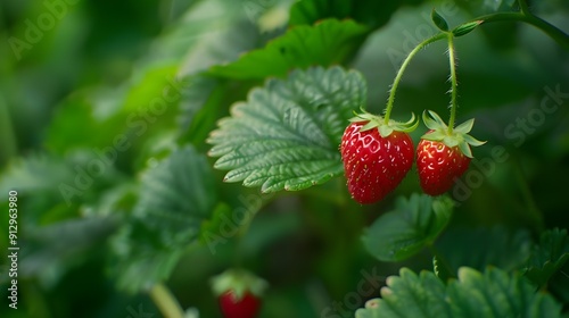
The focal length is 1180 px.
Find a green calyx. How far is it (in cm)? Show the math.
Location: (385, 125)
Edges: (349, 119), (417, 126)
Span in the image = sqrt((417 - 349)^2 + (126 - 119)^2) = 68 px
Physical span ≈ 2.3 cm
Distance from the camera = focal length * physical span / span in the image = 1180 * 2.3 / 68 = 39.9 cm
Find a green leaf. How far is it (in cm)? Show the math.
Location: (298, 50)
Edges: (208, 73), (368, 31)
Span in the image = sqrt((368 - 208)^2 + (73 - 31)^2) = 165 px
Physical span ≈ 6.6 cm
Distance from the camera = focal length * physical span / span in the image = 1180 * 6.6 / 165 = 47.2 cm
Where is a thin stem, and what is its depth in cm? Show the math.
Location: (452, 82)
Edges: (451, 32), (452, 132)
Span in the image = sqrt((452 - 451)^2 + (132 - 32)^2) = 100 px
Physical span ≈ 3.2 cm
Distance from the camera = focal length * physical span / span in the image = 1180 * 3.2 / 100 = 37.8 cm
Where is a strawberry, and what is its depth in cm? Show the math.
Location: (376, 156)
Edges: (364, 203), (382, 119)
Span in the image = sqrt((382 - 364)^2 + (203 - 119)^2) = 86 px
Physical span ≈ 2.9 cm
Distance from the camera = focal length * physical span / span in the image = 1180 * 2.9 / 86 = 39.8 cm
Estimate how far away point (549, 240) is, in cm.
40.7
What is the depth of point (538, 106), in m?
0.562
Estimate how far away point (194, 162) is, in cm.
51.1
